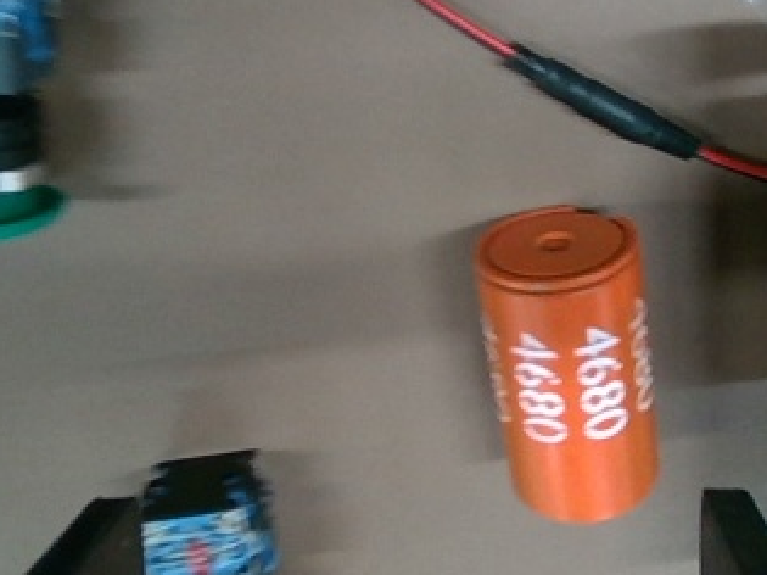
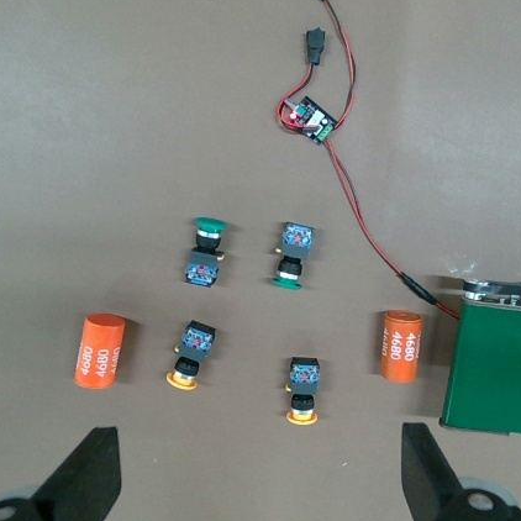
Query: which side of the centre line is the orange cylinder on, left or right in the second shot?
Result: left
